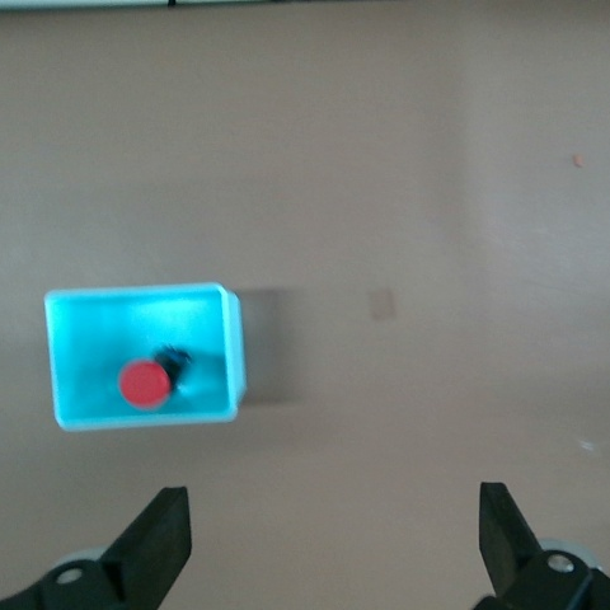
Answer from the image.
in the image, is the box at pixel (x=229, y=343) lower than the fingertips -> no
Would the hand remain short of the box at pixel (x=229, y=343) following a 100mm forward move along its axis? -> yes
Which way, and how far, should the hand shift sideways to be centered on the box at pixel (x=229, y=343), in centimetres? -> left by 10.4cm
